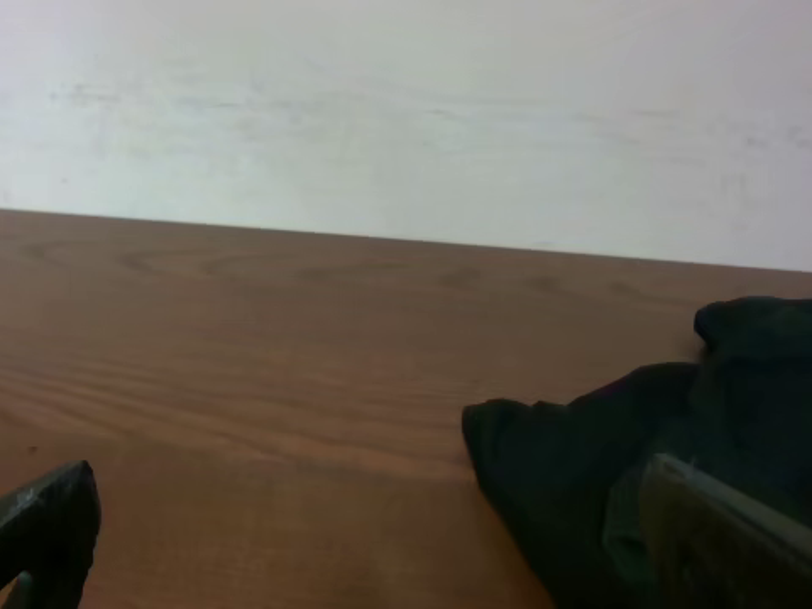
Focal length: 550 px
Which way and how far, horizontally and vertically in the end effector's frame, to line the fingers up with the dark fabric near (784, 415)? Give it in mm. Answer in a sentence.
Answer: In the gripper frame, pointing the fingers straight at the dark fabric near (784, 415) calls for a shift of 230 mm right and 110 mm down.
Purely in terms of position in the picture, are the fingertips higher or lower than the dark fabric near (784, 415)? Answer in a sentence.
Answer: In the picture, the fingertips appear lower than the dark fabric near (784, 415).
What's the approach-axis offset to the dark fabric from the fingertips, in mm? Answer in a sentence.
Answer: The forward offset of the dark fabric from the gripper's fingertips along the approach axis is 176 mm.
